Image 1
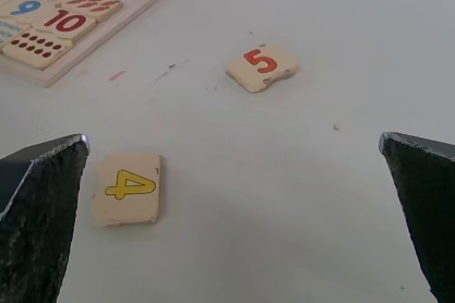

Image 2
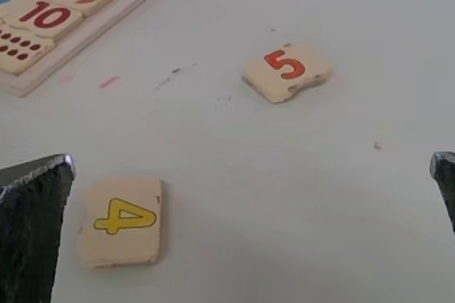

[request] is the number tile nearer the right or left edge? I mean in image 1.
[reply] Left.
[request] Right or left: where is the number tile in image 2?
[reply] Left.
